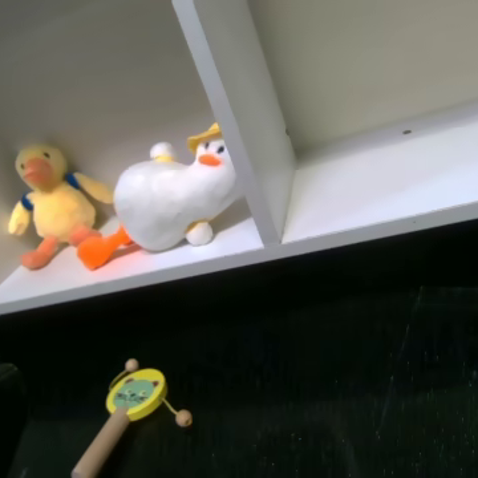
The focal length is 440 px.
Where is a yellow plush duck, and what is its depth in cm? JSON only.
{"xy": [49, 201], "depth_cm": 46.0}
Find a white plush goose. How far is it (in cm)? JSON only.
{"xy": [169, 197], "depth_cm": 34.4}
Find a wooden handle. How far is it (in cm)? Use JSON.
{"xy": [102, 444], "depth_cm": 31.4}
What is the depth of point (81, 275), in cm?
39.5
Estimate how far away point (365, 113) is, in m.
0.46
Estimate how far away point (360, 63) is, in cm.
43.9
